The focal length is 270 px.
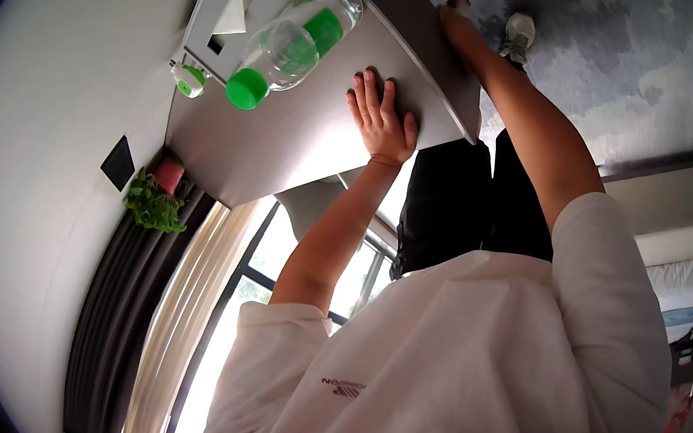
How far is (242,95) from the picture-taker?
185 millimetres

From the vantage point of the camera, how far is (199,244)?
4.280ft

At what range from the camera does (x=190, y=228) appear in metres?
1.238

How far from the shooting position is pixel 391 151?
419 mm

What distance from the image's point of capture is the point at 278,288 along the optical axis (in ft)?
1.153

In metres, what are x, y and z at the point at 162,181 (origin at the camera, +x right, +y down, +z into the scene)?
(-0.751, -0.132, 0.902)

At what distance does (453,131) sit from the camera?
0.385 metres

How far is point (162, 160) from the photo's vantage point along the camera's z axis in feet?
3.122

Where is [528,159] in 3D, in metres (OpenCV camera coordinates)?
(0.226, -0.068, 0.274)

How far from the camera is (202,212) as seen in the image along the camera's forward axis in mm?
1293

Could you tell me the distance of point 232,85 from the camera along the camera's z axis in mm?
179

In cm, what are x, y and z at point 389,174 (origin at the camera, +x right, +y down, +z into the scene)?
(7.2, -7.0, 44.8)
